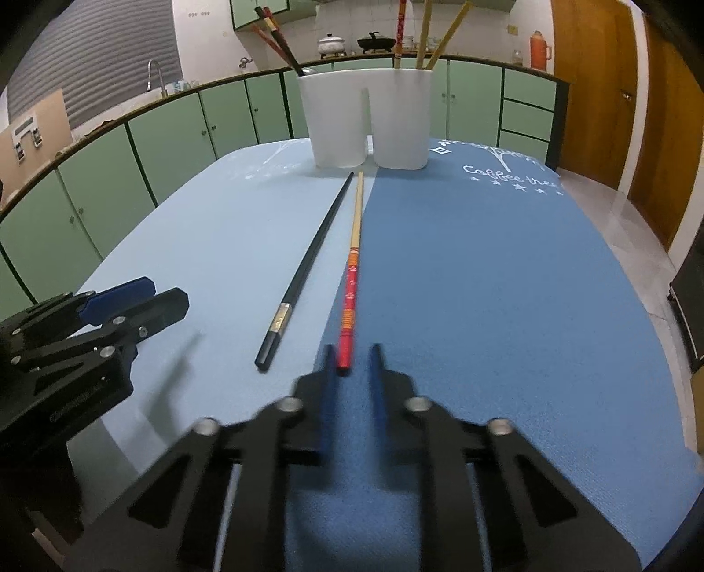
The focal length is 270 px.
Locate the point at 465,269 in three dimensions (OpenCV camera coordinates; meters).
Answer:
(0.074, -0.012, 0.166)

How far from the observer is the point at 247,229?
0.226 meters

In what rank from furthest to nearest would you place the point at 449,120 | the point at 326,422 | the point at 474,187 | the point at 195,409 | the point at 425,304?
the point at 449,120
the point at 474,187
the point at 425,304
the point at 195,409
the point at 326,422

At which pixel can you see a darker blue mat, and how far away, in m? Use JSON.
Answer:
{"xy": [506, 286], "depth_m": 0.152}

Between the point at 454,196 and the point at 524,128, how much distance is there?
1.776 m

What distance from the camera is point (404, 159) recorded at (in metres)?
0.286

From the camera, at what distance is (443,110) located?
147.2cm

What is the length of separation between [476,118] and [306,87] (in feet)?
5.687

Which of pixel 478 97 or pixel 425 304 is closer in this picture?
pixel 425 304

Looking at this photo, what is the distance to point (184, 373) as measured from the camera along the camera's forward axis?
12.7cm

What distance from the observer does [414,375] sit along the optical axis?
0.392 ft

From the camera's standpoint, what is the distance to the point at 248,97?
1451mm

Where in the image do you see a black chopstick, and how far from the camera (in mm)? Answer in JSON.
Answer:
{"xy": [305, 267], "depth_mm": 176}

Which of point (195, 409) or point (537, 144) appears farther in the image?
point (537, 144)

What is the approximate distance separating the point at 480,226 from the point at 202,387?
0.739 feet

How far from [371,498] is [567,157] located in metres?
2.731

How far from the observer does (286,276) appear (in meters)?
0.176

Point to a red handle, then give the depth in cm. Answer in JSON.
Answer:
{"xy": [352, 282], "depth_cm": 16.2}

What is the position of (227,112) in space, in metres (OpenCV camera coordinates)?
(-0.817, -1.134, 1.336)

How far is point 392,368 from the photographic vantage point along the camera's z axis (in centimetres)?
12.3

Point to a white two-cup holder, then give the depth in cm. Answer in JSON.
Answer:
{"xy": [365, 115], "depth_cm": 26.2}
